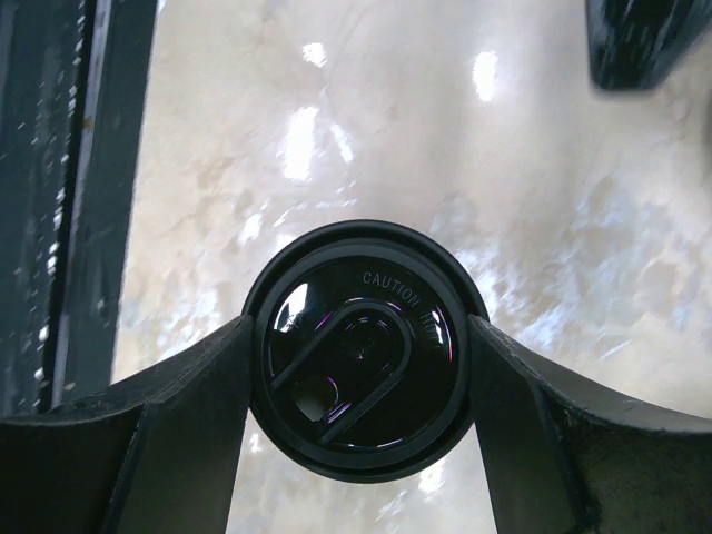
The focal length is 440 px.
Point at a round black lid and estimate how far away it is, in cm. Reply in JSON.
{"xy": [362, 306], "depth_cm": 13.6}
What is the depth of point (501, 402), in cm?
11.0
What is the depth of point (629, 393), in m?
0.233
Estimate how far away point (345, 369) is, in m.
0.140
